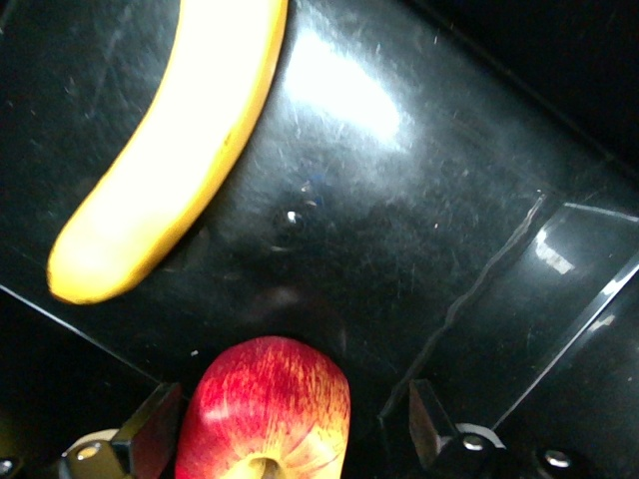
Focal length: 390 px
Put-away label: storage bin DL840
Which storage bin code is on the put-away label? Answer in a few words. Bin DL840
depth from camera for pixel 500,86 16.9 centimeters.
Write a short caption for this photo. Fruit on a shiny black surface
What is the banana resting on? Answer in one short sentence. The banana is resting on a shiny black surface.
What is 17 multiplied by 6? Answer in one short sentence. 17 multiplied by 6 is 102.
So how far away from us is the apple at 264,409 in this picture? 14.0 centimeters.
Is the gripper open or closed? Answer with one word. Open
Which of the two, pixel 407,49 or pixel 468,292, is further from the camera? Pixel 468,292.
